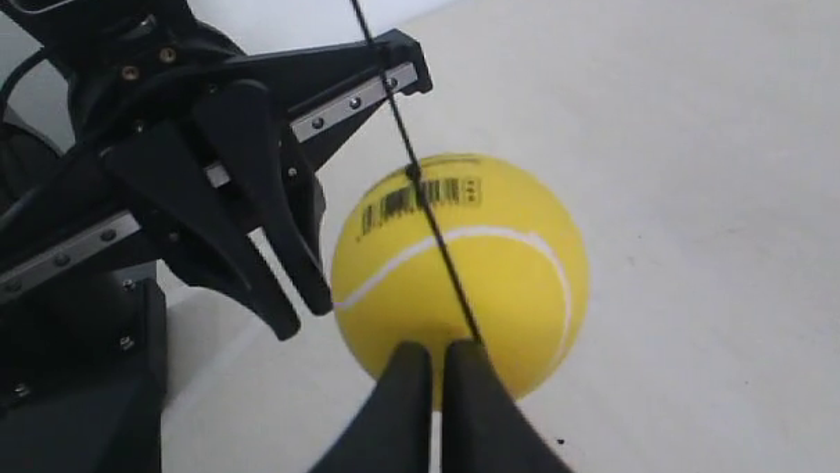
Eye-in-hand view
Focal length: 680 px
Per the wrist feed, pointing the jaws at the ball @ <465, 269> needs a move up.
The sideways correction needed to align the end effector with the ball @ <465, 269> is 5 millimeters right.
Measured along the approach axis, the fingertips are short of the ball @ <465, 269> by 9 millimeters.
